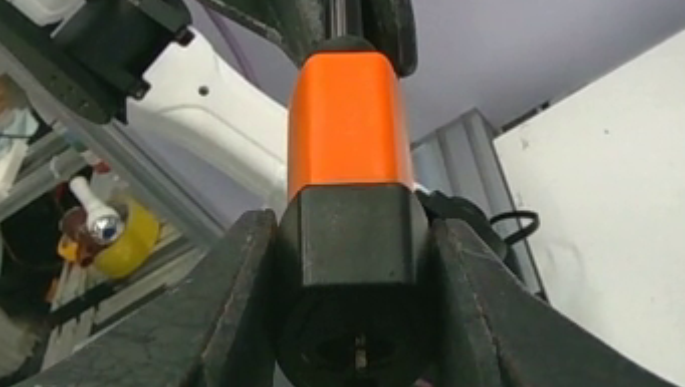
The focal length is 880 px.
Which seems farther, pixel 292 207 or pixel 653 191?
pixel 653 191

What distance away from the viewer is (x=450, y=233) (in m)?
0.13

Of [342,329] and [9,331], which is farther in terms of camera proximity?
[9,331]

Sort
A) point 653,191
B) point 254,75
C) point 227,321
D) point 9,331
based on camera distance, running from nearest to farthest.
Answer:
1. point 227,321
2. point 653,191
3. point 254,75
4. point 9,331

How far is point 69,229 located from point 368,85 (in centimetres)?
99.0

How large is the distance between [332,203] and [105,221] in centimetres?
95.3

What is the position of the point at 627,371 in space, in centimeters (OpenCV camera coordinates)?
(2.7, 1.7, 8.2)

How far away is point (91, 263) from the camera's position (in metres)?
1.05

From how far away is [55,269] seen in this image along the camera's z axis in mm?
1590

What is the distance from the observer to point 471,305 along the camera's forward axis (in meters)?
0.10

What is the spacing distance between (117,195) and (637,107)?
0.63 m

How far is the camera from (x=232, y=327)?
3.77 inches

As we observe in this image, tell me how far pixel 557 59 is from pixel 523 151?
0.10 metres

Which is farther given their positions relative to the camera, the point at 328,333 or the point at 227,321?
the point at 328,333

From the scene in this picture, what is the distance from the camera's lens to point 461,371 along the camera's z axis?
98 millimetres

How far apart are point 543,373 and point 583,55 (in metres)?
0.78

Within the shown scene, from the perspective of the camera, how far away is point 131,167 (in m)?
0.86

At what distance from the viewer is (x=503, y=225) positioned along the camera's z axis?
72.0 centimetres

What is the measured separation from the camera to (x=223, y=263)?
0.12m

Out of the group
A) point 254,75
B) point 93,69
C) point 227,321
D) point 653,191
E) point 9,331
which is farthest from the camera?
point 9,331

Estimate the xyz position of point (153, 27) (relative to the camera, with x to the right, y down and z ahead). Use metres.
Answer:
(-0.119, -0.106, 0.549)

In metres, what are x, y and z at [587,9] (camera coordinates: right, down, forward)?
(0.227, -0.171, 0.789)

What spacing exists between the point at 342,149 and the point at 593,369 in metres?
0.06
